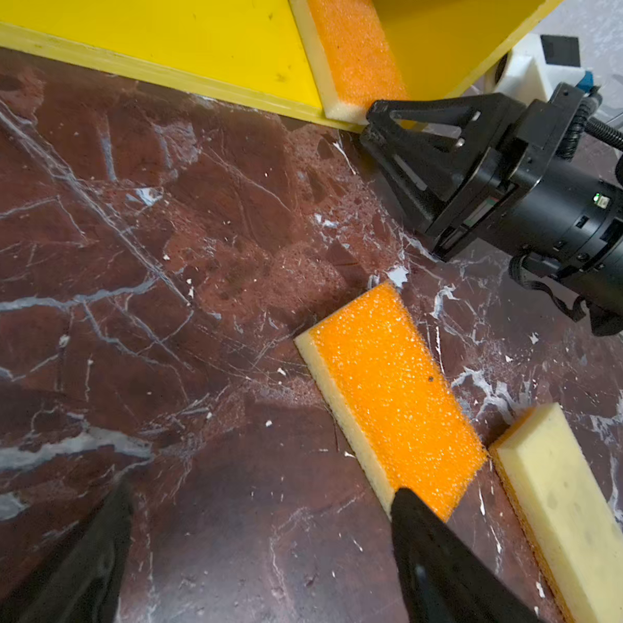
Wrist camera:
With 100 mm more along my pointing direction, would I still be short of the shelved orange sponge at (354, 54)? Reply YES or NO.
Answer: YES.
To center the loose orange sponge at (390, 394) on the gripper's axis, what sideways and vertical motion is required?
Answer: Right by 73 mm, then down by 36 mm.
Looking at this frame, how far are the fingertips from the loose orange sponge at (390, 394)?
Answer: 120 mm.
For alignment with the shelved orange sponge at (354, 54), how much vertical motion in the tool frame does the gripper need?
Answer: Up by 128 mm.
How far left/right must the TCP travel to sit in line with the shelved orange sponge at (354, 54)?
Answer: Right by 70 mm.
